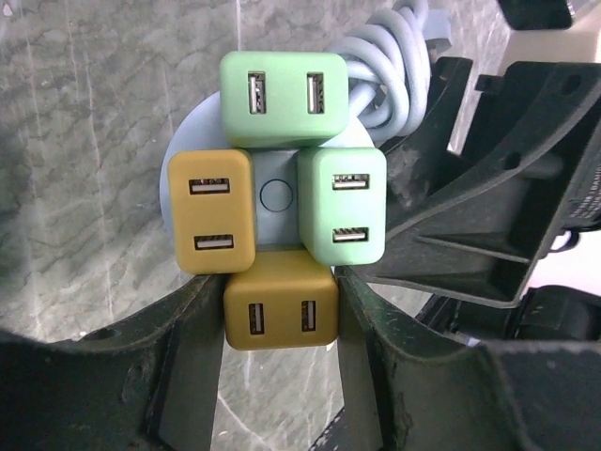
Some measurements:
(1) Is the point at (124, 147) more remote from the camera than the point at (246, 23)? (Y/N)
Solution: N
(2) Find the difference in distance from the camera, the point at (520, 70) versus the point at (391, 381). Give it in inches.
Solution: 4.1 in, approximately.
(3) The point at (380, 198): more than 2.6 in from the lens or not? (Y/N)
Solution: Y
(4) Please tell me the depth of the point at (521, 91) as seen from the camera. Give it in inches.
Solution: Close to 6.6 in.
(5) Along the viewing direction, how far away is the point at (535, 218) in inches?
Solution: Maybe 5.9 in.
